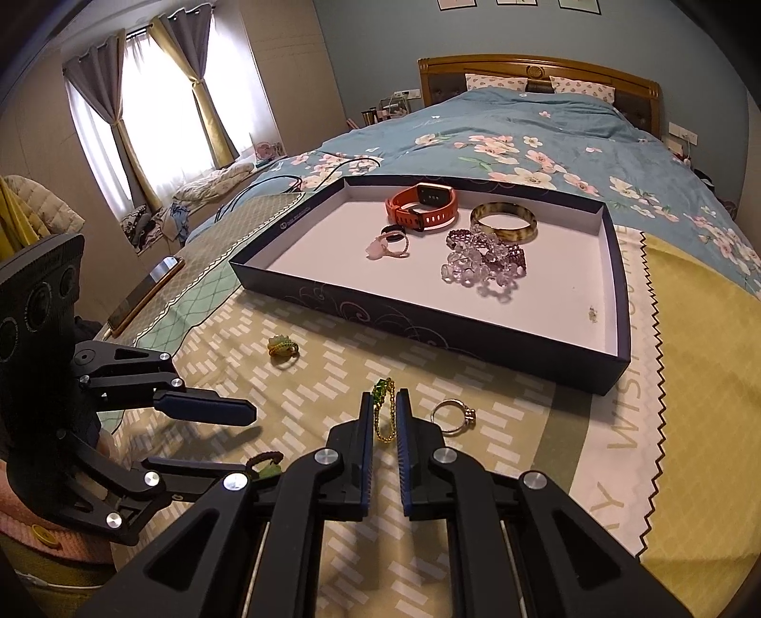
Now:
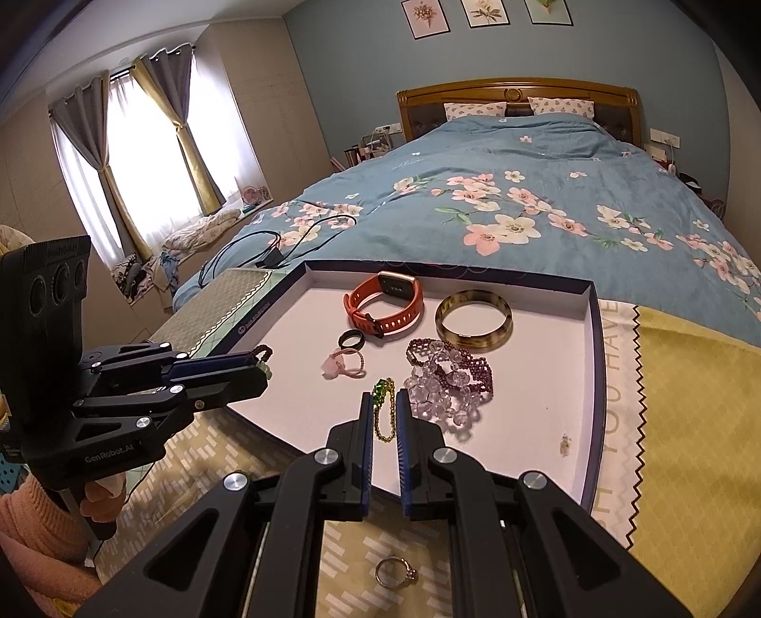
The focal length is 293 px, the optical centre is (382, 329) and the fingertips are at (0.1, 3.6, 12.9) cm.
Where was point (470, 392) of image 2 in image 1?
[507, 264]
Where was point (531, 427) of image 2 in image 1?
[562, 299]
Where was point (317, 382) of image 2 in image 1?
[361, 263]
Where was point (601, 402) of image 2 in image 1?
[623, 287]
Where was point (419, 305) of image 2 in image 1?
[455, 210]
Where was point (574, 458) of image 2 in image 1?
[602, 326]
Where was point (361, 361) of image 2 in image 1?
[406, 244]
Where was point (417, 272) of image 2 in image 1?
[453, 185]
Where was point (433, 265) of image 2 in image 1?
[467, 179]
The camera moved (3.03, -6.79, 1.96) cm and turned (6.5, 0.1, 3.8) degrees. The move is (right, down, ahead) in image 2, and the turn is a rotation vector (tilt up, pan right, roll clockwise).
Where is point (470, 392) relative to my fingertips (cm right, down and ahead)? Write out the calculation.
In image 1: (507, 264)
Lens distortion: too large to triangulate
Estimated depth ≈ 17.3 cm
Right of the camera ≈ 5.5 cm
Down from the camera ≈ 3.9 cm
Offset = (right, down, depth) - fingertips = (5.5, 3.9, 17.3) - (0.1, 3.6, 12.9) = (5.4, 0.3, 4.4) cm
Between the fingers? no
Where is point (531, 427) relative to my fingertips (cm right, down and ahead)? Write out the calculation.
In image 1: (562, 299)
Lens distortion: too large to triangulate
Estimated depth ≈ 15.2 cm
Right of the camera ≈ 9.0 cm
Down from the camera ≈ 5.9 cm
Offset = (right, down, depth) - fingertips = (9.0, 5.9, 15.2) - (0.1, 3.6, 12.9) = (8.9, 2.3, 2.3) cm
Between the fingers? no
